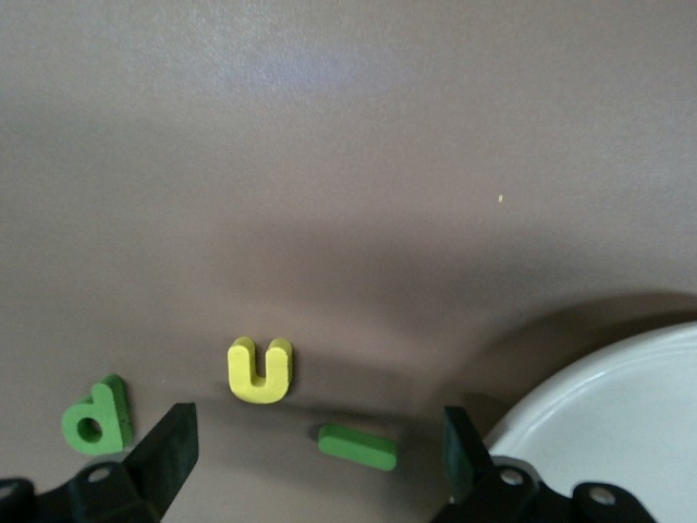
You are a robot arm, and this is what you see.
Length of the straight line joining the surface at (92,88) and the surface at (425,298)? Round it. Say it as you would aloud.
fifteen centimetres
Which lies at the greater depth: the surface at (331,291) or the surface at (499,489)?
the surface at (331,291)
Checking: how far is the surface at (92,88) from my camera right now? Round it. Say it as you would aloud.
fifteen centimetres
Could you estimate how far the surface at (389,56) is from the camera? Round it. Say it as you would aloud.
fourteen centimetres
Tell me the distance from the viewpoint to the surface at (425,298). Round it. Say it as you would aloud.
sixteen centimetres
